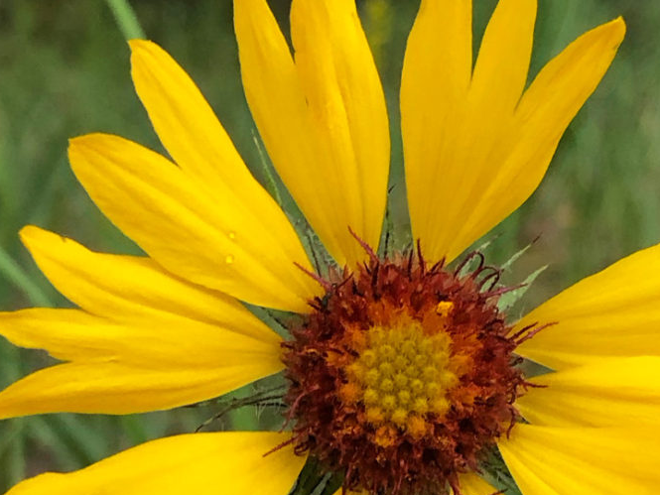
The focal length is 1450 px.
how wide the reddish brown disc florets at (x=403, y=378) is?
about 2.2cm
